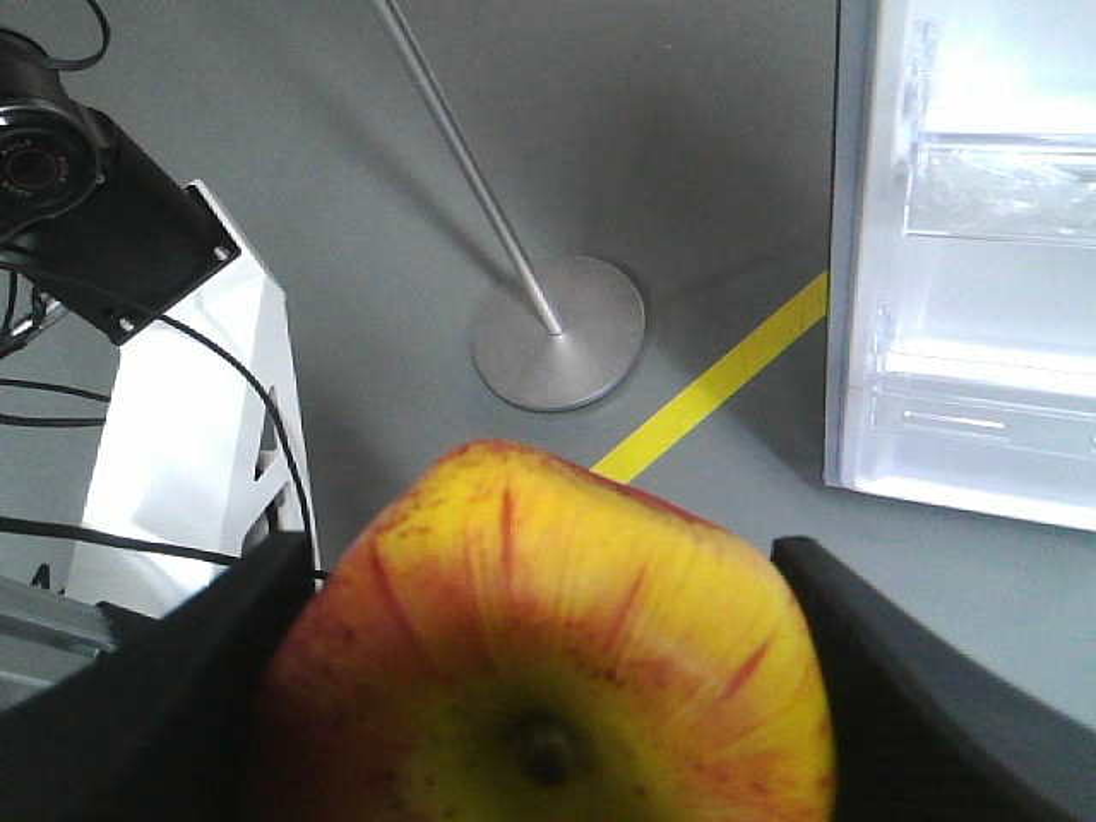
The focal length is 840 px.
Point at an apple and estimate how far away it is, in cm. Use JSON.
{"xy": [538, 643], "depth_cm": 8.9}
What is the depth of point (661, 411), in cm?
118.0
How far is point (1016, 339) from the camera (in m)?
0.66
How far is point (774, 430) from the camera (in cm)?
111.5
